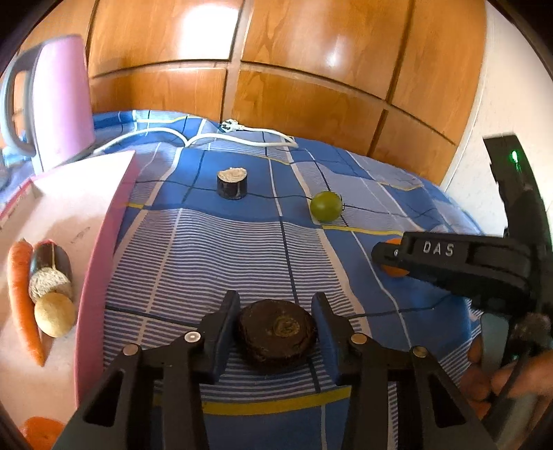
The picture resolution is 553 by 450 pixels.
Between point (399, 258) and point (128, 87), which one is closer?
point (399, 258)

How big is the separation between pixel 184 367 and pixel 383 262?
0.167 meters

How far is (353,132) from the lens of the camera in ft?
1.529

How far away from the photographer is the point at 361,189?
0.314m

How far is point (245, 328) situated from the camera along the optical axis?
9.5cm

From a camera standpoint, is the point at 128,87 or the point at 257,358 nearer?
the point at 257,358

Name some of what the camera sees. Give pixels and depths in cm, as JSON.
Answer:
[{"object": "dark slice", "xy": [277, 334], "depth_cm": 9.3}, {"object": "pink box", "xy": [104, 249], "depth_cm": 10.5}]

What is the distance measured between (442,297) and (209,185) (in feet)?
0.904

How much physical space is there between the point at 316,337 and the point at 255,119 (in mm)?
461

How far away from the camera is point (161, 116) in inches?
13.96

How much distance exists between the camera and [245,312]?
10.2 cm

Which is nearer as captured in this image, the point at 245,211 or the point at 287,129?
the point at 245,211

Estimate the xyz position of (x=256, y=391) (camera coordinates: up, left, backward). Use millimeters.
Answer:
(-75, 9, -87)

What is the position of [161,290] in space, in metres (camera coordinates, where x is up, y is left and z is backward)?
(-0.032, 0.072, -0.119)

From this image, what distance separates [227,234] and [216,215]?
2.9 cm

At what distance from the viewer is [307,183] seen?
280 mm

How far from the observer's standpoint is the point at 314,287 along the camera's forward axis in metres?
0.150

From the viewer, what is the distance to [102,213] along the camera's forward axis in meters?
0.111
